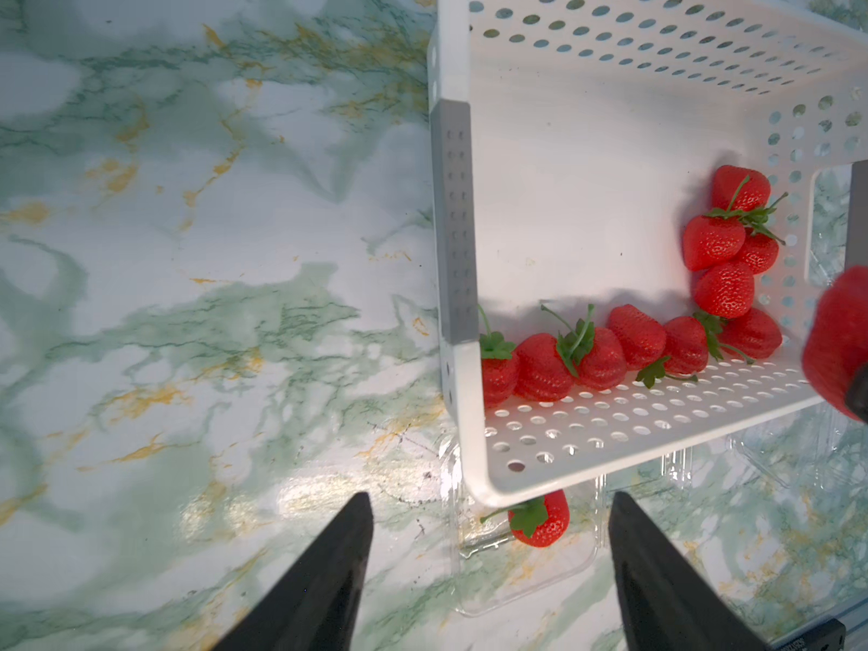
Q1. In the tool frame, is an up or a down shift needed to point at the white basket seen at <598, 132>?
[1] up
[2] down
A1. 1

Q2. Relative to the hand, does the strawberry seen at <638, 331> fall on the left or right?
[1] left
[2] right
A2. 2

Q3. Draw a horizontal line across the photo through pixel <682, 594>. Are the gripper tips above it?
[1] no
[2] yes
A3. 2

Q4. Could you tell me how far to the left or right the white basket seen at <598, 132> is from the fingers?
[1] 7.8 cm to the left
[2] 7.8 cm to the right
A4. 2

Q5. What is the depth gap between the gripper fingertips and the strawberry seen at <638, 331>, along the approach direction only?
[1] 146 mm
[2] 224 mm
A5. 1

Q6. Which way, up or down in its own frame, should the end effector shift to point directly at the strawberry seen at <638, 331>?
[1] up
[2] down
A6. 2

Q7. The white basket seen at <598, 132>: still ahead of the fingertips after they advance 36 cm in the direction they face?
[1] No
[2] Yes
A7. 1

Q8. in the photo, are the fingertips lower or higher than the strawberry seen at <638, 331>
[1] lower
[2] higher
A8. 1

